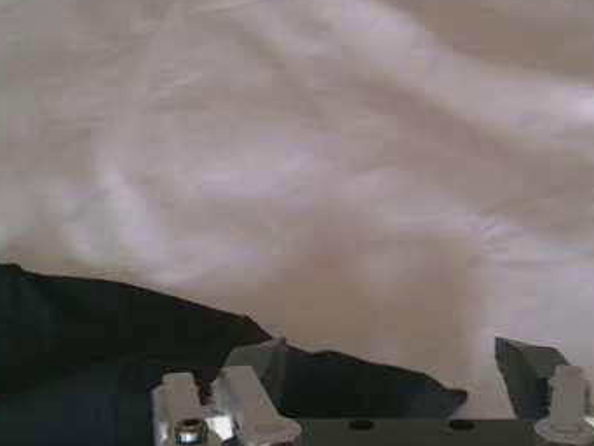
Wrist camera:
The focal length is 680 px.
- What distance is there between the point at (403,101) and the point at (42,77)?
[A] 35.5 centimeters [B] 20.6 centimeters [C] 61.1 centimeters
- [A]
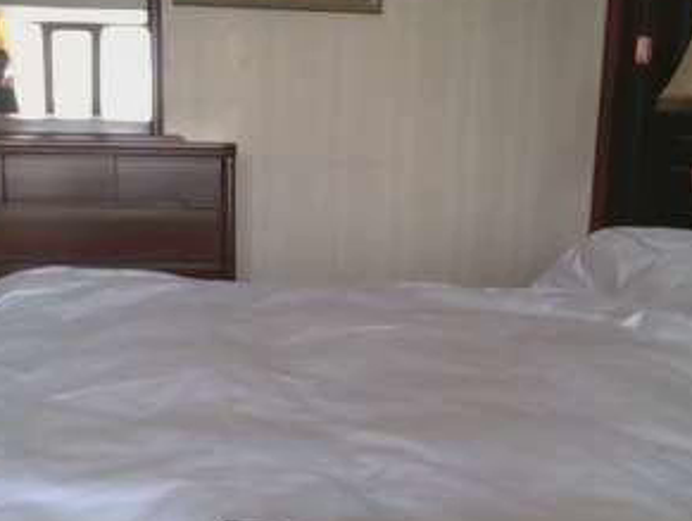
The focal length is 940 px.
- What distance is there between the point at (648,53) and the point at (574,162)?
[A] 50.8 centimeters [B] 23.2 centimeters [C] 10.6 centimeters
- [A]
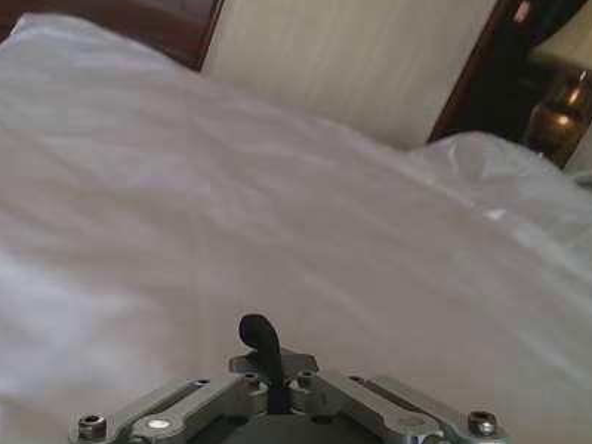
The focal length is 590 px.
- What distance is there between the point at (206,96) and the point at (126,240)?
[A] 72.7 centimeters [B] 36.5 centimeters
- [A]
